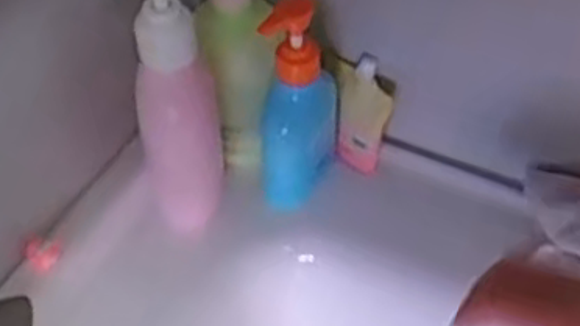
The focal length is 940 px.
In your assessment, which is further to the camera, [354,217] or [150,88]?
[354,217]

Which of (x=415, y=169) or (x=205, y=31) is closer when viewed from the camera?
(x=205, y=31)

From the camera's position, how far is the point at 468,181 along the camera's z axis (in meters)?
0.722

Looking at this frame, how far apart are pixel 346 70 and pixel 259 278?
17.0 centimetres

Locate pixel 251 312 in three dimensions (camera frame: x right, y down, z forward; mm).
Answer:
(-29, 112, 703)

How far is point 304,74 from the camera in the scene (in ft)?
2.136

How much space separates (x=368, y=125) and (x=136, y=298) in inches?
8.44

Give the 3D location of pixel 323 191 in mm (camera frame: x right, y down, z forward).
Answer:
(25, 21, 697)

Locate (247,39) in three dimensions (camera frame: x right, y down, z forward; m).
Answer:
(-0.030, -0.088, 0.663)

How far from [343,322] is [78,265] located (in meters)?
0.203

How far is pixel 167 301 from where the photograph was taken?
68.1cm

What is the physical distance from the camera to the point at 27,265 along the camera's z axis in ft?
2.087

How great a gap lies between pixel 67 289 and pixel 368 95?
260mm

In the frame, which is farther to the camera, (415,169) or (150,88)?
(415,169)

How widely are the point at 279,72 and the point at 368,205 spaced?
4.98 inches

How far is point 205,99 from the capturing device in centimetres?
65.1

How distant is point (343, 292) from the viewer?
0.709 meters

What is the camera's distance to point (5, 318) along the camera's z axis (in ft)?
1.405

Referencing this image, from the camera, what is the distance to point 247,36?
2.169ft

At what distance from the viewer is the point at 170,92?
0.623 metres

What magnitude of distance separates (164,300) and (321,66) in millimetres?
204
